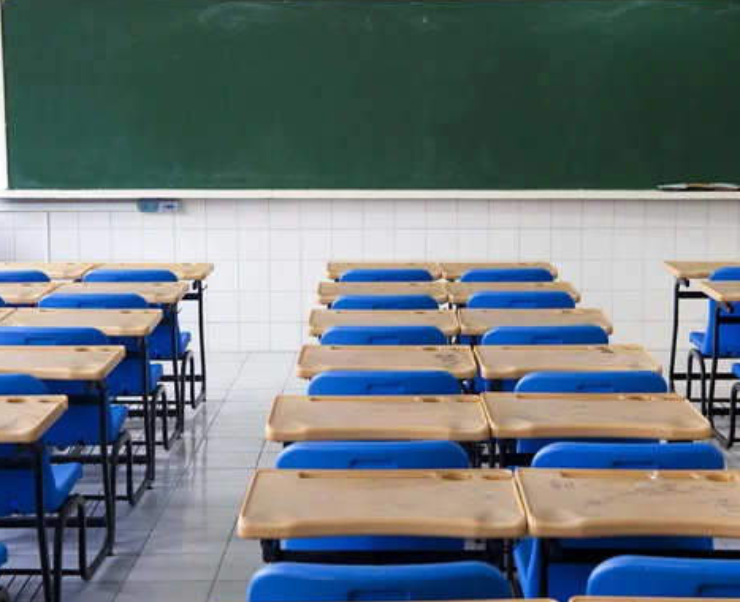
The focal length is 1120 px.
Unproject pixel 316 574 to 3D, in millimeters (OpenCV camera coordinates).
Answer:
(-99, 501, 2052)

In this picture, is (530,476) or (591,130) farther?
(591,130)

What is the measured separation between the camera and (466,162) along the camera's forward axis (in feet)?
26.4

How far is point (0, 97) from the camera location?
798 centimetres

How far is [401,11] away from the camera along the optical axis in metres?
7.88

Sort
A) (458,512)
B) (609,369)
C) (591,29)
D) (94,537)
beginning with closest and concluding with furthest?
(458,512), (609,369), (94,537), (591,29)

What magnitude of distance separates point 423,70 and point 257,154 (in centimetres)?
133

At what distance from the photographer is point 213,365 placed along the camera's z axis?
25.8 feet

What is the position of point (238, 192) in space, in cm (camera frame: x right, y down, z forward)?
(-94, -78, 803)

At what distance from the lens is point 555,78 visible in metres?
7.94

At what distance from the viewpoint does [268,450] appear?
579cm

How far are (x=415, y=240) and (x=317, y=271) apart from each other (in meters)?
0.76

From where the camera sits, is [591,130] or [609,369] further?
[591,130]

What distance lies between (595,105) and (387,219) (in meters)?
1.70

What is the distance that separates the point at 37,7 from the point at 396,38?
2.53 m

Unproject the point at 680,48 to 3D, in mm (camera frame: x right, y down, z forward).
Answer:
(2211, -1799, 7902)

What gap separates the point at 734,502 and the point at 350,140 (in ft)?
19.0

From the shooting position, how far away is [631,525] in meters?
2.40

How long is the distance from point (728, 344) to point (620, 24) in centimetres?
295

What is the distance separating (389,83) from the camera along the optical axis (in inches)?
313

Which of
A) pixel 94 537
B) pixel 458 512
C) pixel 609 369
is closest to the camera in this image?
pixel 458 512

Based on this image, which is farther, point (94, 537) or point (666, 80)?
point (666, 80)

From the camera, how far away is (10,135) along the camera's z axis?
802cm
